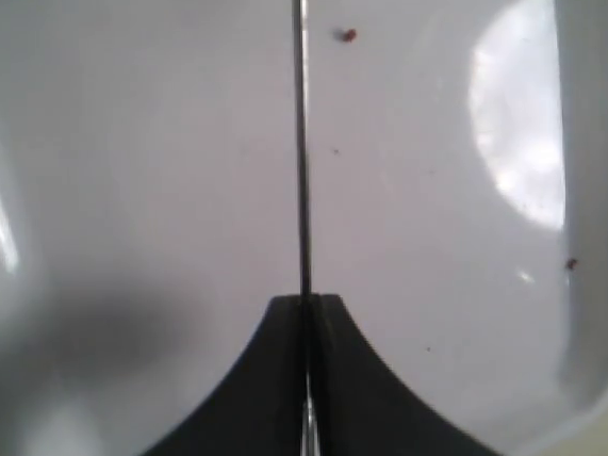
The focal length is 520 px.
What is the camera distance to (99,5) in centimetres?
11.1

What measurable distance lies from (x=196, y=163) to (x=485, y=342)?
115mm

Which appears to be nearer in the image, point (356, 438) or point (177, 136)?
point (356, 438)

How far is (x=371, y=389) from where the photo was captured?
7.9 cm

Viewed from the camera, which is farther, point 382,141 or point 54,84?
point 382,141

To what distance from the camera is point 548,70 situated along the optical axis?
16.5 cm

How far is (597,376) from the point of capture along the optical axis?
206 millimetres

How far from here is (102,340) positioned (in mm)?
128

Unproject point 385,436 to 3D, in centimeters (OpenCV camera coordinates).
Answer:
(1.0, 2.6, 6.7)

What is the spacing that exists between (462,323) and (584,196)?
6.2 cm

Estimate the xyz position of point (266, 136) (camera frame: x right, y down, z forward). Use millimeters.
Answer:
(-10, -23, 133)

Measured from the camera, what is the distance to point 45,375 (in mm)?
124

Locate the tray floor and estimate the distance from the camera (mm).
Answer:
(118, 177), 121 mm

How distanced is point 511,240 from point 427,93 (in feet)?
0.20

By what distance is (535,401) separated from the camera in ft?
0.64

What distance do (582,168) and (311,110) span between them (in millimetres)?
103

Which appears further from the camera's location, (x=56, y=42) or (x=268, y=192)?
(x=268, y=192)

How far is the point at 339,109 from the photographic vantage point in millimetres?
139

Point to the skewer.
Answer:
(304, 155)
